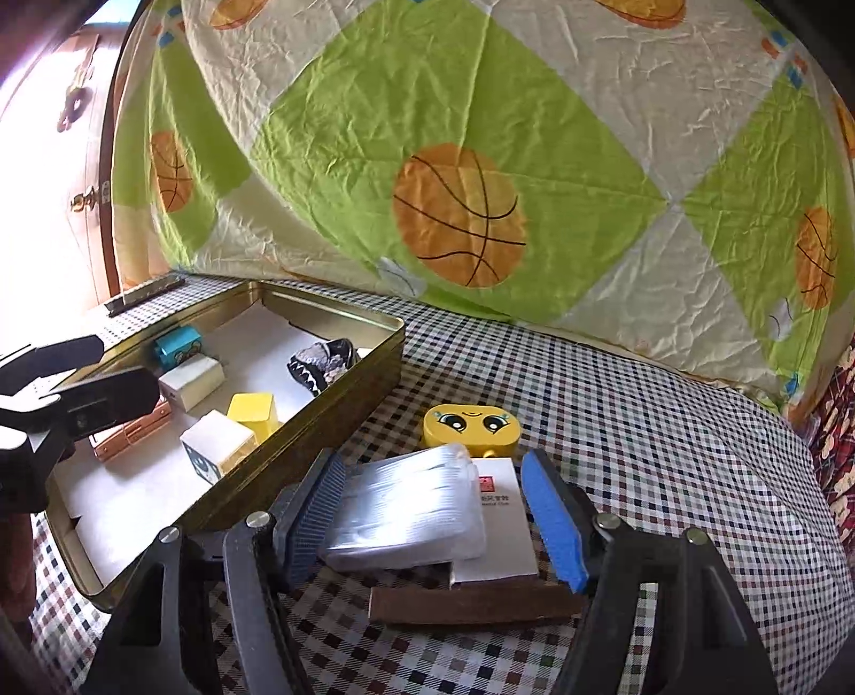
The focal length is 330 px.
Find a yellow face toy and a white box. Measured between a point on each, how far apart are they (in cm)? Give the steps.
Yellow face toy: pixel (488, 430), depth ≈ 19.8 cm
White box: pixel (508, 556), depth ≈ 13.0 cm
Offset across the image ≈ 4.7 cm
Depth offset = 19.8 - 13.0 = 6.8 cm
Total distance = √(offset across the image² + depth offset²) = √(4.7² + 6.8²) = 8.3 cm
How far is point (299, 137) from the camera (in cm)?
31.0
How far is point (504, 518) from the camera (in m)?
0.148
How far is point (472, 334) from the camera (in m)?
0.376
